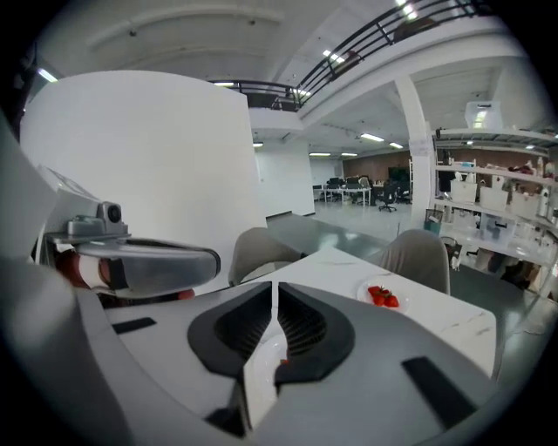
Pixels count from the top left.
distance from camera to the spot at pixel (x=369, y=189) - 4.70 meters
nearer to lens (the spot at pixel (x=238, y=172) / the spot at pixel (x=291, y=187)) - the spot at pixel (x=238, y=172)
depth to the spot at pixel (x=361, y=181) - 4.84 meters
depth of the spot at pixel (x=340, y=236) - 2.34 meters
